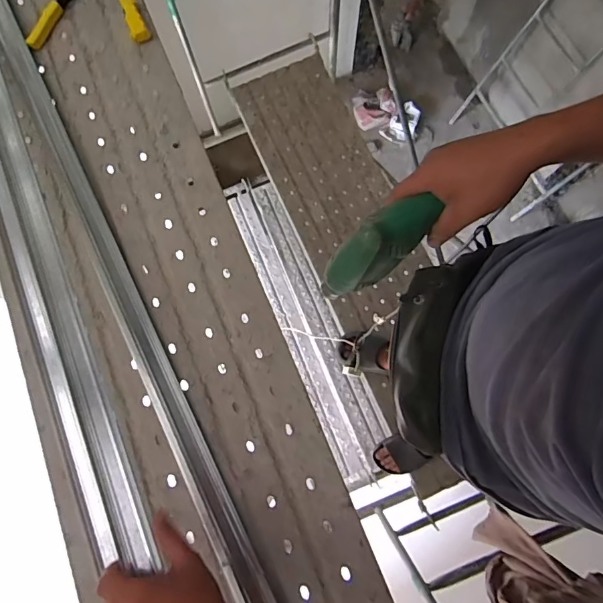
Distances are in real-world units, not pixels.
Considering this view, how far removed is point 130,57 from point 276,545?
34.19 inches

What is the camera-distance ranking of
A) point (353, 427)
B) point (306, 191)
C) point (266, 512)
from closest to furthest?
point (266, 512) < point (306, 191) < point (353, 427)

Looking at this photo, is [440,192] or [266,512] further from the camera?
[266,512]

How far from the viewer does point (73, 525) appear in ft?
2.05

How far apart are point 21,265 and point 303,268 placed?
5.786 ft

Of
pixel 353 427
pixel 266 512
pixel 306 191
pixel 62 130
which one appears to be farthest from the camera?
pixel 353 427

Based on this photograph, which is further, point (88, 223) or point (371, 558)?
point (88, 223)

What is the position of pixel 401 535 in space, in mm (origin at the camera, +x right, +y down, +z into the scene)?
(290, 680, 1310)

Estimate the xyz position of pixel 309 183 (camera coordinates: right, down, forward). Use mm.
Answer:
(29, -441, 1604)

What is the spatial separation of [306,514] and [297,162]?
4.260 feet

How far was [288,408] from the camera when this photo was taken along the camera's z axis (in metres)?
0.65

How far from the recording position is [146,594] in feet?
1.29

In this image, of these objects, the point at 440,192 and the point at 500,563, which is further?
the point at 500,563

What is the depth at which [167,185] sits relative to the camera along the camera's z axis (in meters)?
0.74

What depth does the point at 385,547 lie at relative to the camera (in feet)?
4.80

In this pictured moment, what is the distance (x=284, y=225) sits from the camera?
2442mm

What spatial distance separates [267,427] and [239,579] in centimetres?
18.6

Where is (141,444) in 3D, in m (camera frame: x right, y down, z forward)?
(-0.233, 0.206, 0.639)

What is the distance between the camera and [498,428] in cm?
43.5

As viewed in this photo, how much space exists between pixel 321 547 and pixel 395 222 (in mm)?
449

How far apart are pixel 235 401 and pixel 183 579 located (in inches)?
10.17

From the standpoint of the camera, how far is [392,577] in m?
1.30

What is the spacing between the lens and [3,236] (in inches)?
28.02
